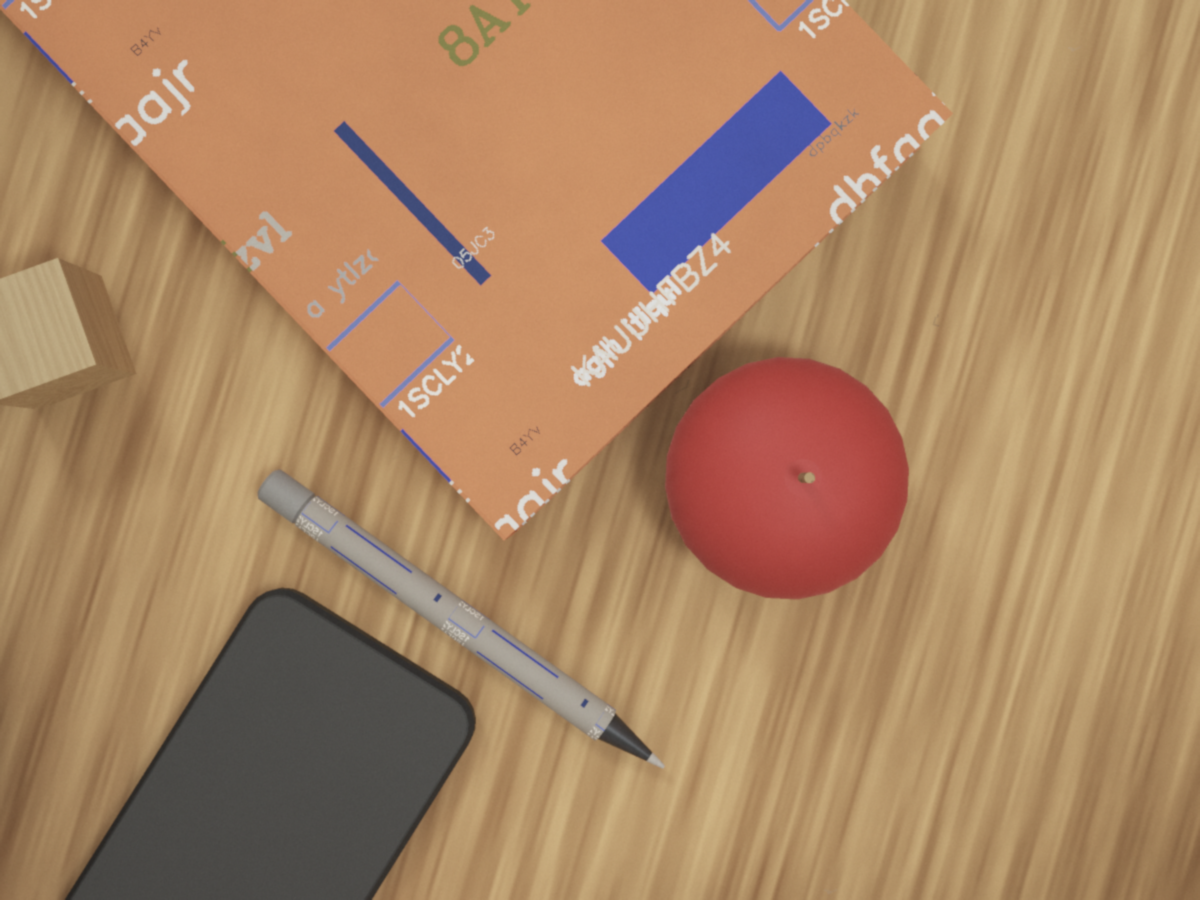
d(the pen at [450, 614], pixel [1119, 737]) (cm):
19.3
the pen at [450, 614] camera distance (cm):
36.0
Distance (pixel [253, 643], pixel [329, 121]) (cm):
14.4
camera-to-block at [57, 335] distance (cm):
34.2
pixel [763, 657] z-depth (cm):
37.0
